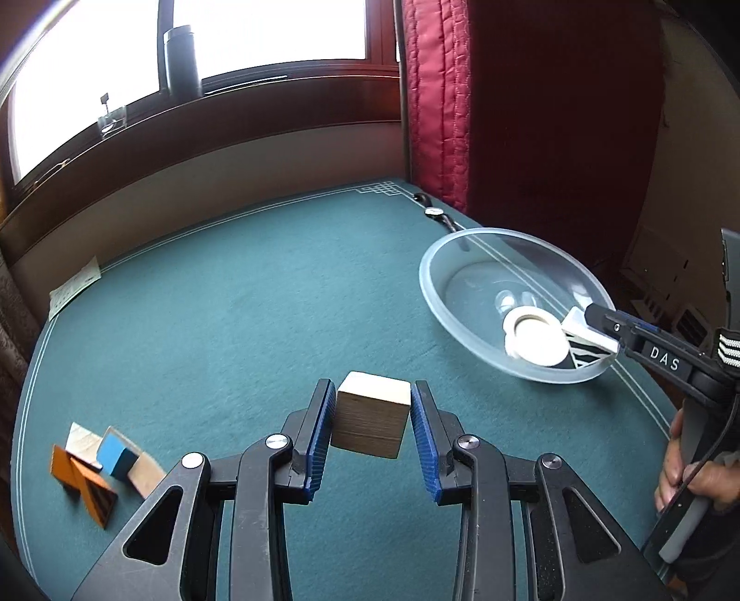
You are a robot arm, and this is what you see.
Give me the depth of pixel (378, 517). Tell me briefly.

From the lens, pixel (378, 517) is about 146 millimeters away.

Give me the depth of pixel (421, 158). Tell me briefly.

From where the picture was taken, pixel (421, 158) is about 482 millimeters away.

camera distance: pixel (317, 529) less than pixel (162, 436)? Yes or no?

Yes

